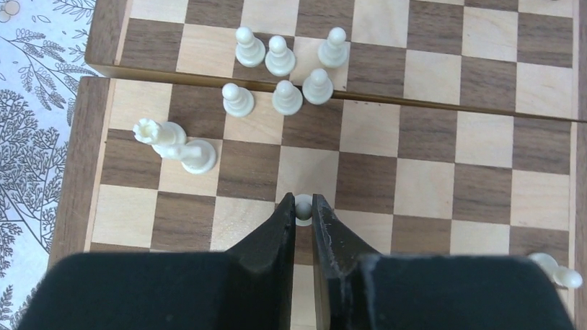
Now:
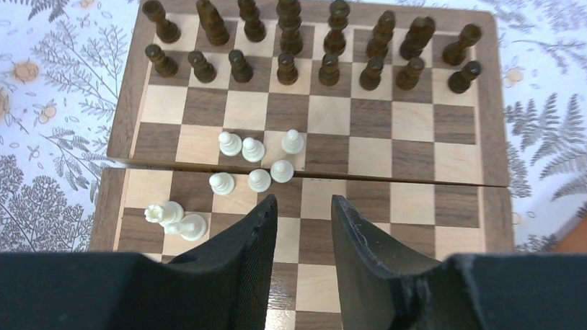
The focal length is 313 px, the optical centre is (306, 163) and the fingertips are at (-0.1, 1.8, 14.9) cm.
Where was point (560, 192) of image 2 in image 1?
out of view
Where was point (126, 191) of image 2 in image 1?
[111, 107]
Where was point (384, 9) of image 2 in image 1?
out of view
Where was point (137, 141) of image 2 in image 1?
[125, 43]
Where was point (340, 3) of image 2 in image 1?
out of view
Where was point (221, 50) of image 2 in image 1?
out of view
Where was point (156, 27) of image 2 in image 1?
out of view
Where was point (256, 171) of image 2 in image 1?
[285, 83]
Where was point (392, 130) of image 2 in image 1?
[463, 43]
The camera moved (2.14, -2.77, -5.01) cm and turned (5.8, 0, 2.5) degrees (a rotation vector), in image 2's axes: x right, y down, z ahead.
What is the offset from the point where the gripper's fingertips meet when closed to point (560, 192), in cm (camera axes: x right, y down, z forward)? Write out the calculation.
In image 1: out of view, so can't triangulate
Depth ≈ 24.4 cm
Right of the camera ≈ 20.1 cm
Down from the camera ≈ 2.3 cm
Offset = (right, down, depth) - fingertips = (20.1, 2.3, 24.4) - (-0.1, 1.8, 14.9) = (20.2, 0.5, 9.5) cm
Is that point where the fingertips would close? no
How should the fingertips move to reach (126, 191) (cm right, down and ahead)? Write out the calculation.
In image 1: (111, 107)
Lens distortion: small
Corrected for the turn = (111, 107) rotated by (-5.8, 0, -2.5) degrees = (112, 148)
Shift in y = 148 - 191 = -43 px
Pixels from centre = 148 - 163 = -15 px
Depth = (focal length × move down - pixels from centre × move ahead) / shift = (313 × (-2.77) - (-15) × (-5.01)) / (-43) = (-867.01 - 75.15) / (-43) = -942.16 / (-43) = 21.9 cm
Right of the camera = (x - centre x) × depth / focal length = (126 - 306) × 21.9 / 313 = -12.6 cm
Down from the camera = (y - centre y) × depth / focal length = (191 - 163) × 21.9 / 313 = 2.0 cm
Offset = (right, down, depth) - fingertips = (-12.6, 2.0, 21.9) - (-0.1, 1.8, 14.9) = (-12.5, 0.2, 7.0) cm
Is that point where the fingertips would close? no
